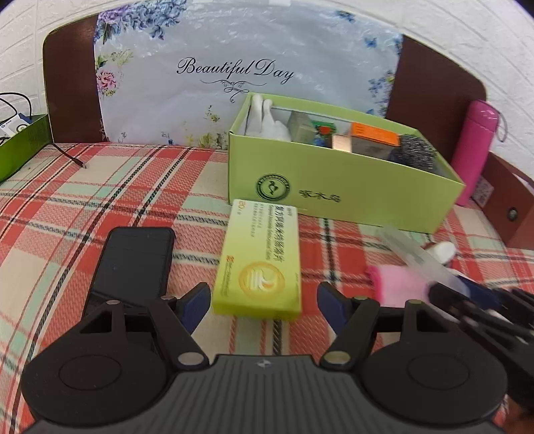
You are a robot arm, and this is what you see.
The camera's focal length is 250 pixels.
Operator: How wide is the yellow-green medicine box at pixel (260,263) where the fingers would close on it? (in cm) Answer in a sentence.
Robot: The yellow-green medicine box at pixel (260,263) has a width of 6.7 cm.
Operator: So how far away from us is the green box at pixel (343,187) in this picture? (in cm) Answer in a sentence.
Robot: The depth of the green box at pixel (343,187) is 24.8 cm.
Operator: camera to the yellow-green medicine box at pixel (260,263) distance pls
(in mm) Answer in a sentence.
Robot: The yellow-green medicine box at pixel (260,263) appears at a camera distance of 201 mm.
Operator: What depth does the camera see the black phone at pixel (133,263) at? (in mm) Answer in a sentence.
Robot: The estimated depth of the black phone at pixel (133,263) from the camera is 199 mm.
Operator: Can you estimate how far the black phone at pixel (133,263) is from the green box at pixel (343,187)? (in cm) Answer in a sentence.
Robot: The black phone at pixel (133,263) lies at a distance from the green box at pixel (343,187) of about 21.9 cm.
